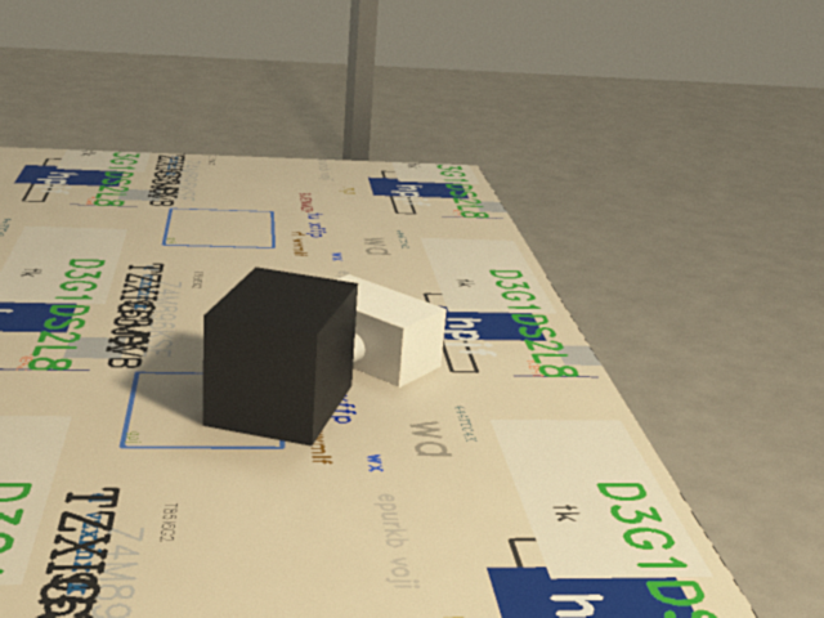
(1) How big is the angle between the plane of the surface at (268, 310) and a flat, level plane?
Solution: 0°.
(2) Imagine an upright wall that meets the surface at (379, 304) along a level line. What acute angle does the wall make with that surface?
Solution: 90°.
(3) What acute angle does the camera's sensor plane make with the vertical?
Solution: 23°.
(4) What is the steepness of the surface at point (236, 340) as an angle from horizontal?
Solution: 90°.
